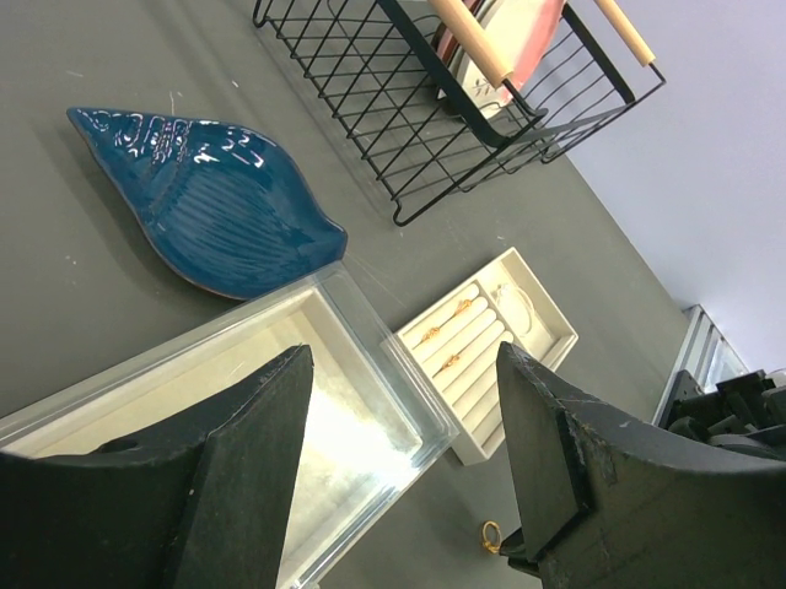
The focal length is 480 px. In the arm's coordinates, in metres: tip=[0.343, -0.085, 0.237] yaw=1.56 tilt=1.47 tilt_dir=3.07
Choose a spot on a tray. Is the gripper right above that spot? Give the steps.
Tray: pixel (377, 430)
Spot straight below the gripper: (225, 485)
Gap right in the image: about 0.084 m
Gap up in the image: about 0.038 m
Image right, in the arm's axes = (cos(yaw), sin(yaw)) = (cos(1.56), sin(1.56)) = (0.011, 1.000)
Image up, in the arm's axes = (-sin(yaw), cos(yaw)) = (-1.000, 0.011)
Move = gap right * image right + gap up * image up = 0.084 * (0.011, 1.000) + 0.038 * (-1.000, 0.011) = (-0.037, 0.084) m
New position = tip + move = (0.343, -0.085) + (-0.037, 0.084) = (0.306, -0.001) m
Distance to move = sqrt((-0.037)^2 + 0.084^2) = 0.092 m
Lined up (within 0.02 m)? 0.092 >= 0.02, so no
